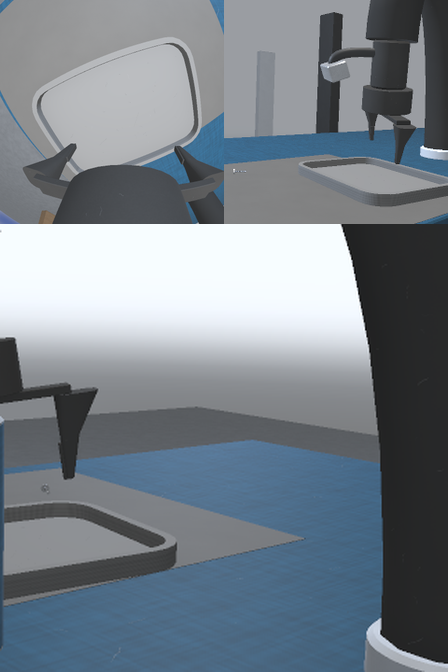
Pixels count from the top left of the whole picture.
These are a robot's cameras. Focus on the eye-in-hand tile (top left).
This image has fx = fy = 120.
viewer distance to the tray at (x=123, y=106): 15.7 cm
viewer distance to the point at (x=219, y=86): 15.4 cm
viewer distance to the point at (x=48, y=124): 15.9 cm
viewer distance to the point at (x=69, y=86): 14.5 cm
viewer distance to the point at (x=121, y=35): 12.9 cm
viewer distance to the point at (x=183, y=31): 12.5 cm
